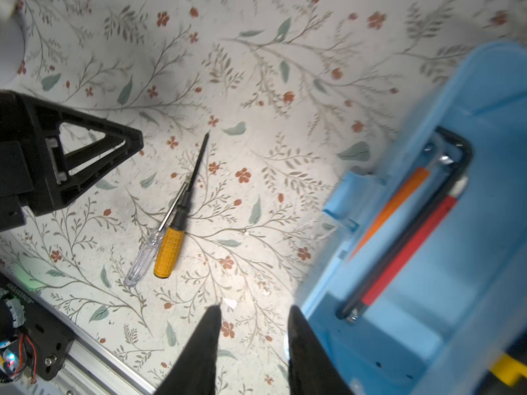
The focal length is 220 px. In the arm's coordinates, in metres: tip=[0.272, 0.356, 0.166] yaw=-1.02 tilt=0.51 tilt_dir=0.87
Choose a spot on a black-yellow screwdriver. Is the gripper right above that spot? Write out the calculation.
Black-yellow screwdriver: at (174, 237)
Going straight down, the gripper lands at: (275, 242)
Gap right in the picture: about -0.111 m
Gap up in the picture: about 0.006 m
Picture right, in the arm's axes = (cos(yaw), sin(yaw)) = (cos(-1.02), sin(-1.02)) = (0.523, -0.852)
Picture up, in the arm's axes = (-sin(yaw), cos(yaw)) = (0.852, 0.523)
Move = gap right * picture right + gap up * picture up = -0.111 * (0.523, -0.852) + 0.006 * (0.852, 0.523) = (-0.053, 0.098) m
New position = tip + move = (0.272, 0.356) + (-0.053, 0.098) = (0.219, 0.454) m
Length of the move = sqrt((-0.053)^2 + 0.098^2) = 0.111 m
Lined up (within 0.02 m)? 0.111 >= 0.02, so no
